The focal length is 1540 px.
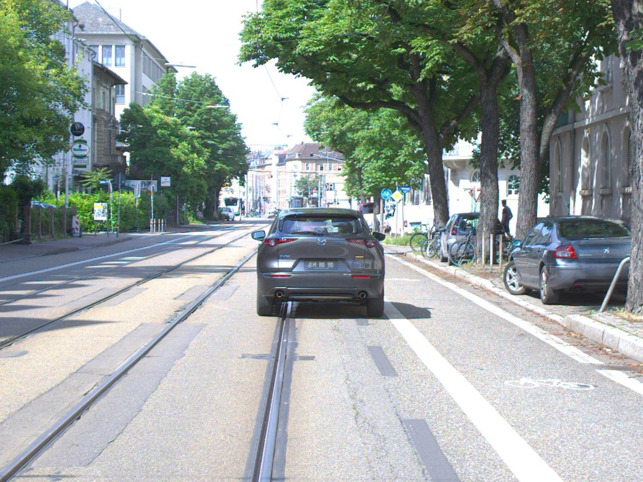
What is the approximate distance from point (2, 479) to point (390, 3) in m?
29.4

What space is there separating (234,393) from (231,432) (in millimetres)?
2434

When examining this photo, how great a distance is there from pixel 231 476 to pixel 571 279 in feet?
54.5

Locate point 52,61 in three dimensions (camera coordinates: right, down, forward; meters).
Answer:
(-9.78, -6.47, 56.15)

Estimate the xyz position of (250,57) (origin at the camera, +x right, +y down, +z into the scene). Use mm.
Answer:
(-2419, -6212, 52579)

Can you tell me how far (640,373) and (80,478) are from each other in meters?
8.50

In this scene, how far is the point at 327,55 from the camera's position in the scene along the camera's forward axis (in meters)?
50.6

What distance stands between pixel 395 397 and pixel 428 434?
2141 millimetres

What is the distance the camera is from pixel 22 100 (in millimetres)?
53430

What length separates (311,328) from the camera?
1962 centimetres

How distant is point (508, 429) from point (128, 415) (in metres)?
2.80

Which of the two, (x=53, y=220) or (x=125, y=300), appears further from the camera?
(x=53, y=220)

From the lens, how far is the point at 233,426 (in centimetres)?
1087

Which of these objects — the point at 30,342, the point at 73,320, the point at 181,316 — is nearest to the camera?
the point at 30,342

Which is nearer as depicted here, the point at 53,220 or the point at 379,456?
the point at 379,456

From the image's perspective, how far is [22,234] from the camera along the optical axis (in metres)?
59.8

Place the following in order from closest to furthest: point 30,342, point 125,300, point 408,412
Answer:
point 408,412 → point 30,342 → point 125,300

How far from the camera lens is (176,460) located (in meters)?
9.49

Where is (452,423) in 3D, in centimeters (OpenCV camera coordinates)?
(95, 132, 1126)

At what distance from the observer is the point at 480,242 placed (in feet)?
130

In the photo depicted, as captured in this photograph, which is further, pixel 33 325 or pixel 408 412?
pixel 33 325

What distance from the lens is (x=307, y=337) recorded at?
18776 millimetres

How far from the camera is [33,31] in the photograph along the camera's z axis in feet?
176
